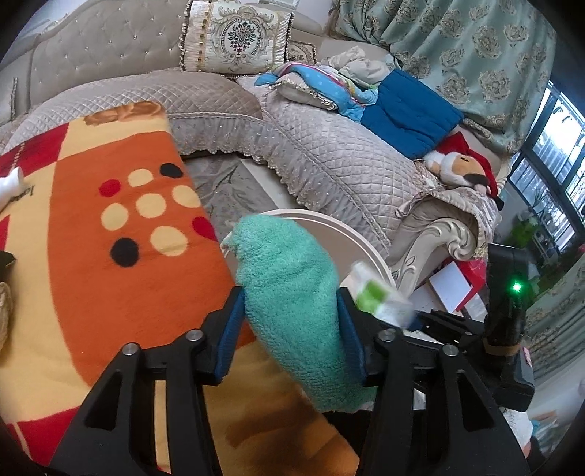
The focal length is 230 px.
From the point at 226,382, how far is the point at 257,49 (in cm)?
153.4

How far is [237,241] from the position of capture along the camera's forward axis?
0.374 ft

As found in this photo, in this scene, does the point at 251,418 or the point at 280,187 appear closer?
the point at 251,418

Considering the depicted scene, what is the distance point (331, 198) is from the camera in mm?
757

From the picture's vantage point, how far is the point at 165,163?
9.30 inches

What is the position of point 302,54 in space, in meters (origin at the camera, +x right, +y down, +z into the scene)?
(0.098, -1.393, 1.282)

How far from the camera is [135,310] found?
0.131m

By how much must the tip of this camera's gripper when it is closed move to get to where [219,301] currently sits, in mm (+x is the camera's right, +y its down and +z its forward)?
(-52, 12, 29)

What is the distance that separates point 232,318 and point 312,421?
0.355 feet

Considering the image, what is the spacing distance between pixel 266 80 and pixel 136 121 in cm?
102.4

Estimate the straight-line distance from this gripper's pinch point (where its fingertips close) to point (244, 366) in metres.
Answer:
0.060

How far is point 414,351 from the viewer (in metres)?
0.067

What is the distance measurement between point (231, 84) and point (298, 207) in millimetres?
704

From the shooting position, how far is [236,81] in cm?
110.3

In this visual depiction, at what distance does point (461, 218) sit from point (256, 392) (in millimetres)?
576

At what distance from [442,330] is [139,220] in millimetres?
301

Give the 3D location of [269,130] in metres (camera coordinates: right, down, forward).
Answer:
(-0.097, -0.518, 0.986)

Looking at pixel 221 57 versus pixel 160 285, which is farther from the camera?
pixel 221 57

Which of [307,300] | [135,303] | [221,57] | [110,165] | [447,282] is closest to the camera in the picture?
[307,300]

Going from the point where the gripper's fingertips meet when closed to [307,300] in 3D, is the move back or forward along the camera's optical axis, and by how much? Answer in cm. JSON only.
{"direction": "back", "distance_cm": 3.0}

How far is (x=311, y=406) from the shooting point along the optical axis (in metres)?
0.129

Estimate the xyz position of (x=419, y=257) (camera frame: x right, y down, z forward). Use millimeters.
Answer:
(378, 52, 575)

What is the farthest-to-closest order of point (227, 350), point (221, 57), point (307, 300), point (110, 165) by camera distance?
point (221, 57)
point (110, 165)
point (307, 300)
point (227, 350)

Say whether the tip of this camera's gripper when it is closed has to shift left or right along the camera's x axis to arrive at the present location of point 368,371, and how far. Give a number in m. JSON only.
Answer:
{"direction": "right", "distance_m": 0.025}

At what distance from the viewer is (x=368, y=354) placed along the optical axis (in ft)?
0.218

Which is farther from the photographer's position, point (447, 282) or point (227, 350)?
point (447, 282)

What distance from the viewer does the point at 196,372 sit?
6.0 centimetres
